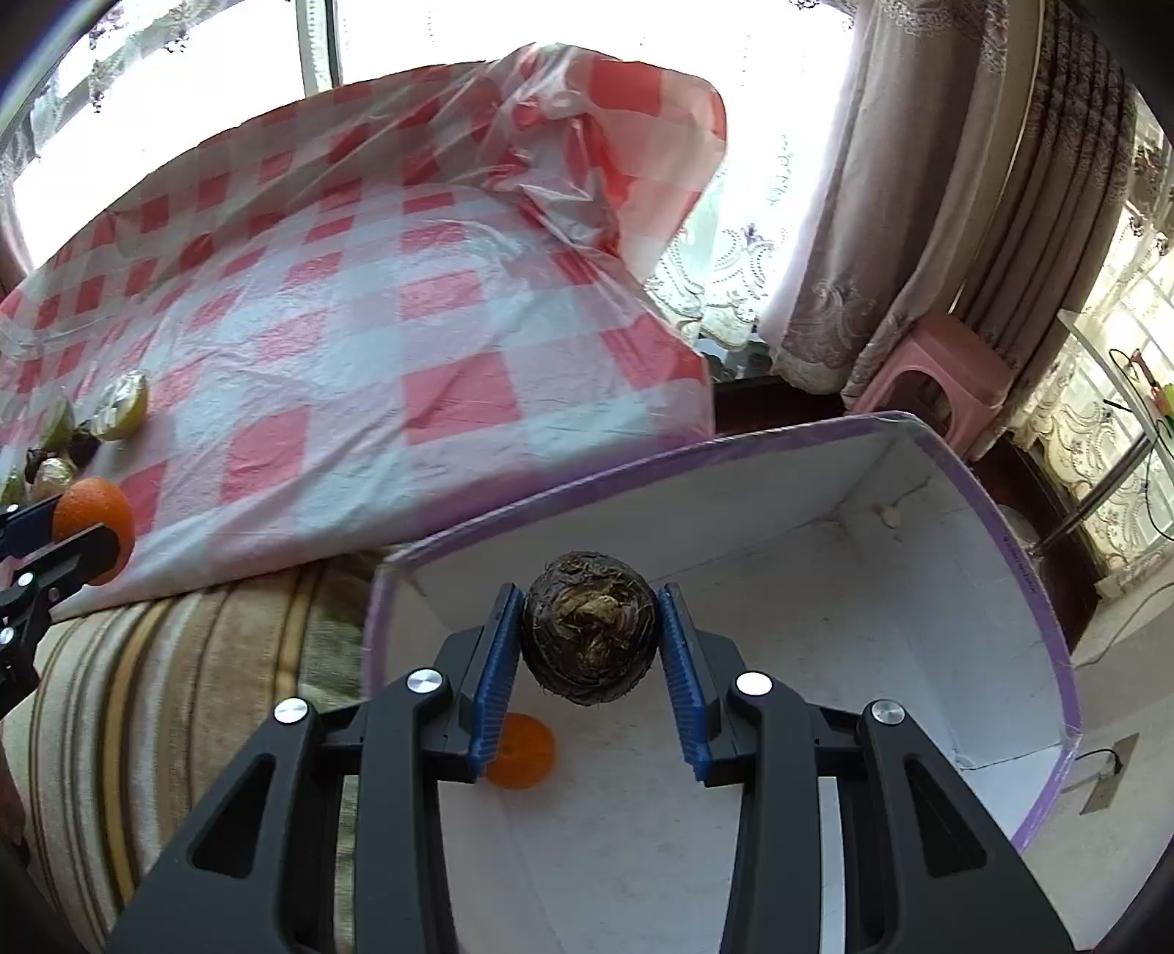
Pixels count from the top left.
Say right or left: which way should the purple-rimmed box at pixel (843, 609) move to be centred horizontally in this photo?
left
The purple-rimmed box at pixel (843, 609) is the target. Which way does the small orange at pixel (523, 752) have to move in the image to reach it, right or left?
right
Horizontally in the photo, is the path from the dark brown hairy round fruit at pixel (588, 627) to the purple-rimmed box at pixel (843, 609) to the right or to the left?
right
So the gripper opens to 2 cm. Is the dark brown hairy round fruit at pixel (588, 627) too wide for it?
yep
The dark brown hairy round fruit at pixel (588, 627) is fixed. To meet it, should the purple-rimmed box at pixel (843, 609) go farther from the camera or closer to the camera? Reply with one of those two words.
closer
